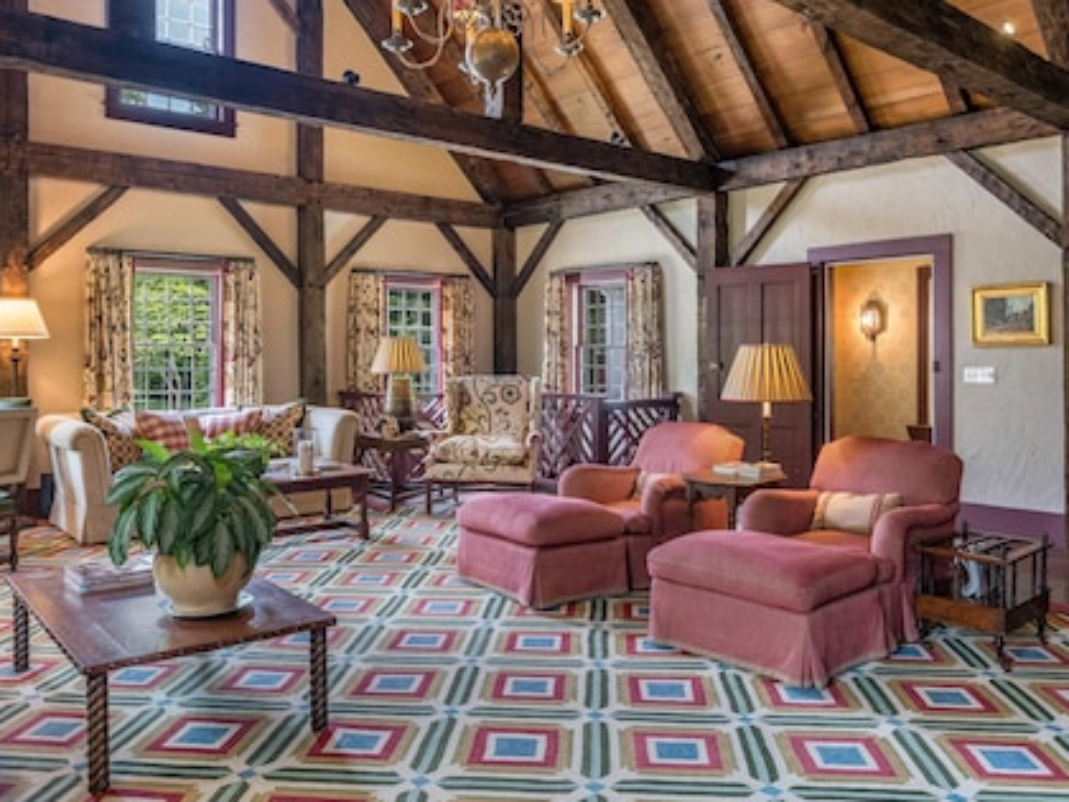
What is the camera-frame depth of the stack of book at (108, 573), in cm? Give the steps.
Edges: (63, 576), (152, 574)
Real size parallel to the image plane: about 34.3 cm
Size in the image = sqrt((152 - 63)^2 + (576 - 574)^2) = 89 px
Focal length: about 900 px
Distance = focal length * real size / size in the image = 900 * 34.3 / 89 = 346.9 cm
